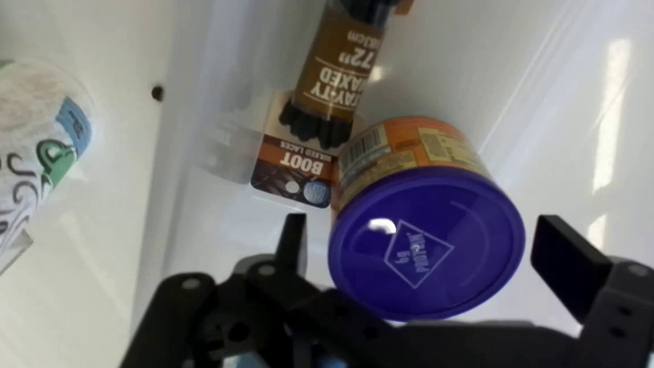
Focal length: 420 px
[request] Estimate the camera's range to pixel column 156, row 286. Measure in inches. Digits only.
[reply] 12.3
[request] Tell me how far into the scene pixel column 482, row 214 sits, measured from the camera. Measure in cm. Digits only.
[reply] 19.1
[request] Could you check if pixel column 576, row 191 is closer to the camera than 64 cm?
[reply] Yes
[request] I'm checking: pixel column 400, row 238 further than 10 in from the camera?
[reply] No
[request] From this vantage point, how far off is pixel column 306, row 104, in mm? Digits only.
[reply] 211
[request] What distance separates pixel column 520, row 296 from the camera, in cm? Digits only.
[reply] 30.4
